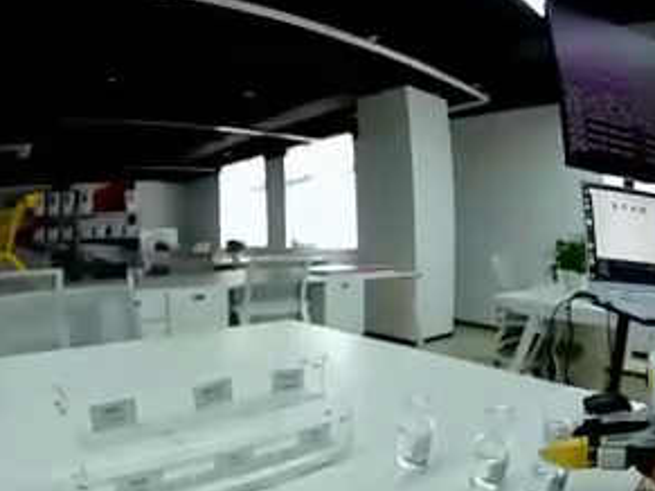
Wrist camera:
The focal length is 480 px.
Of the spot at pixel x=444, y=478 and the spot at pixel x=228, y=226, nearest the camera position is the spot at pixel x=444, y=478.
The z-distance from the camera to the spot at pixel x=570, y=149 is 2.9 feet.
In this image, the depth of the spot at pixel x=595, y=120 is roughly 2.9 feet.
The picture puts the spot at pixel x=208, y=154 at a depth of 19.9 feet.
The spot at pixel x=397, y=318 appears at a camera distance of 15.4 feet.
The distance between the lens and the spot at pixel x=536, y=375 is 7.5 feet.
